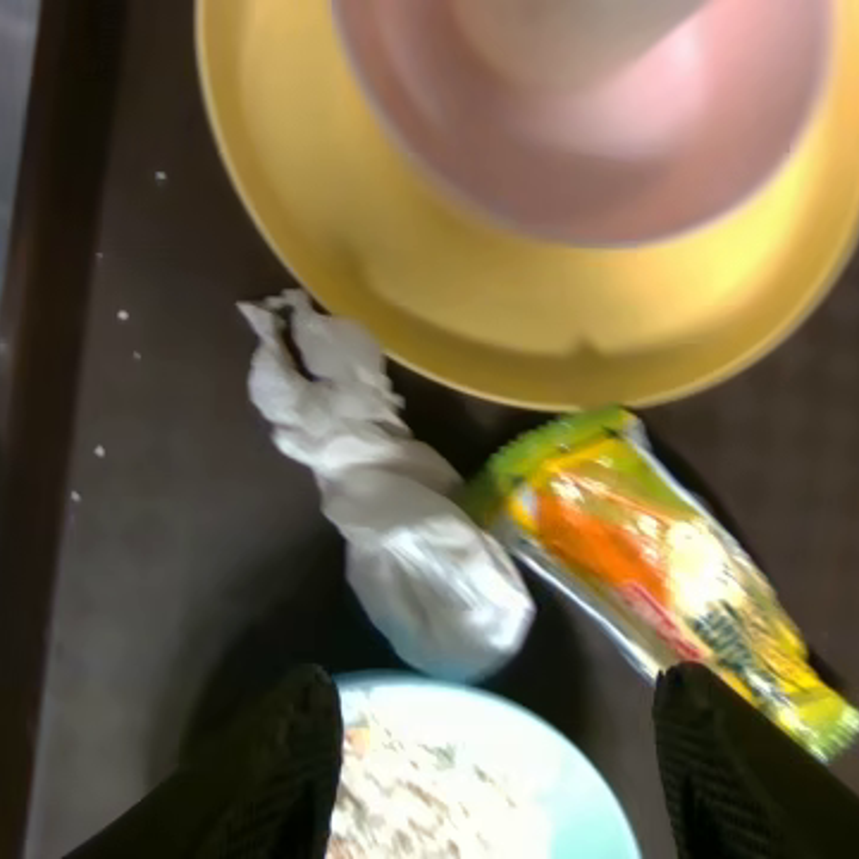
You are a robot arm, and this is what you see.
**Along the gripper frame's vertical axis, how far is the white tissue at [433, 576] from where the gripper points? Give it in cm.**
Shift 3.5 cm down.

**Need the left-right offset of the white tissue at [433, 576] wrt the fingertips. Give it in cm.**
1.2 cm left, approximately.

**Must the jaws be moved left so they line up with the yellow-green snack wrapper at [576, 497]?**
No.

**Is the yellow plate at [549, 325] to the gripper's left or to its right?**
I'm going with right.

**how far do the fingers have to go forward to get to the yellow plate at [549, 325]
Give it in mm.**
That'd be 131 mm.

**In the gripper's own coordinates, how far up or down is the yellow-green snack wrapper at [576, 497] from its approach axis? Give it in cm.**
It's 3.0 cm down in the gripper's frame.

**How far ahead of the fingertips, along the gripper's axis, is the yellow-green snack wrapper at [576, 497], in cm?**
About 10.0 cm, forward only.

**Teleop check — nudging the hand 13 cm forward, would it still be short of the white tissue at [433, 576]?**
No.

